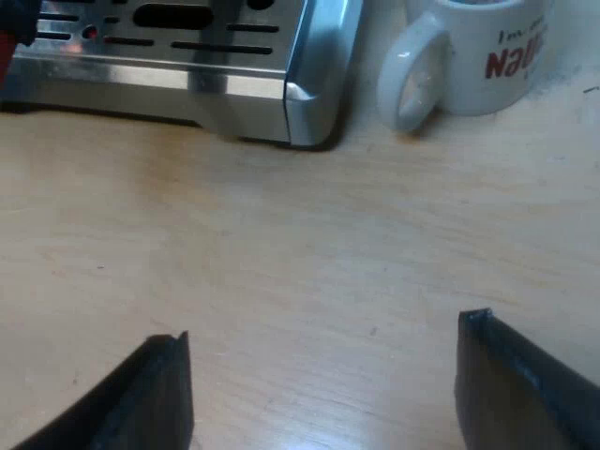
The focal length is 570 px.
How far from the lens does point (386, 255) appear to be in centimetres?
34.4

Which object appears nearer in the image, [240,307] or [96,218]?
[240,307]

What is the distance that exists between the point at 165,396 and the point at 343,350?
23.7 centimetres

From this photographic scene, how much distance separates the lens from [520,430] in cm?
8.9

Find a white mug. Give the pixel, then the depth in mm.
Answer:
(469, 51), 307 mm

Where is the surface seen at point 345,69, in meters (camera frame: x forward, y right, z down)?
(0.366, 0.023, -0.105)

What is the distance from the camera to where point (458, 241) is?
338 millimetres

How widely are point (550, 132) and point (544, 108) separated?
0.058 feet

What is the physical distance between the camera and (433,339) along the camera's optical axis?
32.1cm

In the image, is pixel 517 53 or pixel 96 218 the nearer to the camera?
pixel 517 53

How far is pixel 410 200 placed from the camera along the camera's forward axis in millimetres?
353

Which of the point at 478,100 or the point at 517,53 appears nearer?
the point at 517,53

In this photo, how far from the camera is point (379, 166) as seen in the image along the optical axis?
366mm

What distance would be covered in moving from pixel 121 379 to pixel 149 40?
12.53 inches

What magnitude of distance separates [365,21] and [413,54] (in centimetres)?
13.0

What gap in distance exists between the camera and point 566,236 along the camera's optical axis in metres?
0.33

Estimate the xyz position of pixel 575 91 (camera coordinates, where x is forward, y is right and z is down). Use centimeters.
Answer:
(35.8, 16.5, -8.9)

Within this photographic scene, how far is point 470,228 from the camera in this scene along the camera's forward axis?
1.115ft
